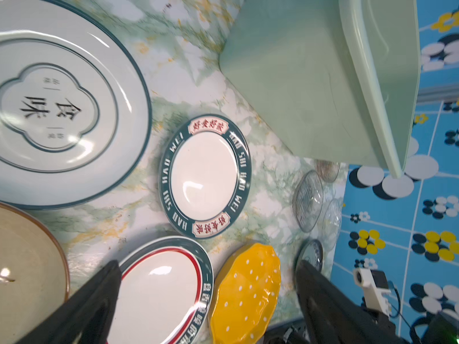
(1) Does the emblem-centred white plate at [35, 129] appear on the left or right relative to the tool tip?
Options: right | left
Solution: left
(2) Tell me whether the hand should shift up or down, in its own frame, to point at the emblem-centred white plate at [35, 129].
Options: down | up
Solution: up
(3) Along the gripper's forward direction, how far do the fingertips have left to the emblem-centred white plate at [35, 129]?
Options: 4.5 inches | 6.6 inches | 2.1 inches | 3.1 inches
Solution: 4.5 inches
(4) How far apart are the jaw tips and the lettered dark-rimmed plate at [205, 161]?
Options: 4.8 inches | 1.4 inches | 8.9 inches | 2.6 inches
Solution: 8.9 inches
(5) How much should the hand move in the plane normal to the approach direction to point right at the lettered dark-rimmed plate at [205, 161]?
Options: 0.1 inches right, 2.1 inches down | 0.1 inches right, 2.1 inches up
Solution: 0.1 inches right, 2.1 inches down
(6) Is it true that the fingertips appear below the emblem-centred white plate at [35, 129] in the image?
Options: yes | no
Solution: yes
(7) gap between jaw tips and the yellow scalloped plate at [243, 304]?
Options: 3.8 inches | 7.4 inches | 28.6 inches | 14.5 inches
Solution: 14.5 inches
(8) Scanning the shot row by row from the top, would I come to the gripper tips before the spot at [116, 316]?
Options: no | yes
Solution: yes
